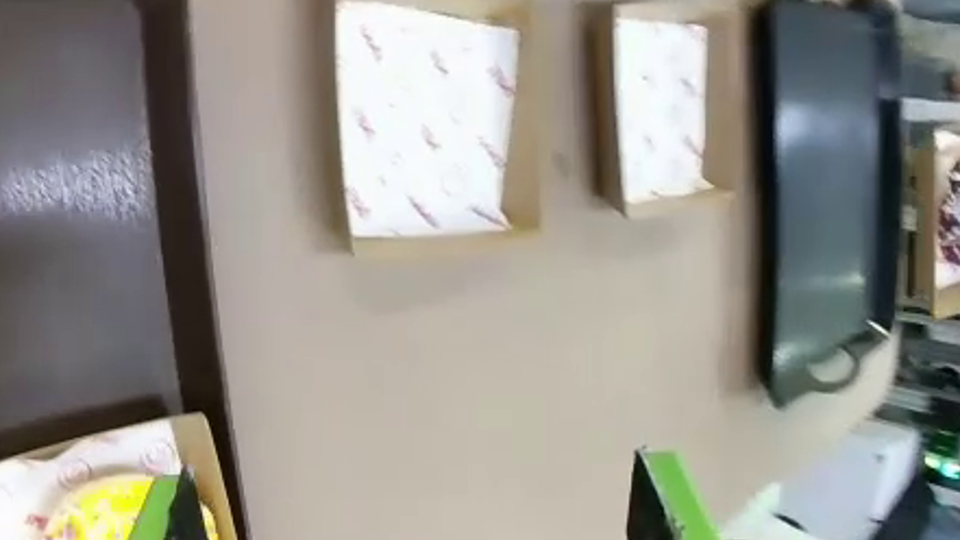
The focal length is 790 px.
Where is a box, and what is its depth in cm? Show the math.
Pixel: (667, 105)
Edges: (660, 2), (675, 209)
Apparent size = sqrt((675 - 660)^2 + (209 - 2)^2) = 208 px
Physical size ≈ 15.2 cm
Distance from the camera = focal length * physical size / apparent size = 790 * 15.2 / 208 = 57.7 cm
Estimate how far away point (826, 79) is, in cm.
69.9
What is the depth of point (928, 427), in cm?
211.9
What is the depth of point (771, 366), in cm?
65.6
